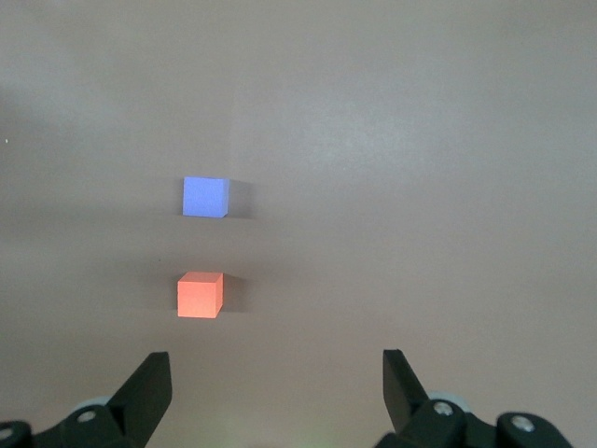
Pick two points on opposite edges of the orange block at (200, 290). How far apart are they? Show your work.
Physical size ≈ 7.5 cm
Edges: (200, 272), (200, 316)
Apparent size = 316 − 272 = 44 px
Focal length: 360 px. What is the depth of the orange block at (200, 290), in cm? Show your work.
Distance from the camera = focal length × physical size / apparent size = 360 × 7.5 / 44 = 61.4 cm
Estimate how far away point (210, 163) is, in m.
0.607
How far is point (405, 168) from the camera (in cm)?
61.5
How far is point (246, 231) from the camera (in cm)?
62.8
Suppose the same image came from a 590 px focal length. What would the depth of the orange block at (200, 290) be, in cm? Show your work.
Distance from the camera = focal length × physical size / apparent size = 590 × 7.5 / 44 = 100.6 cm
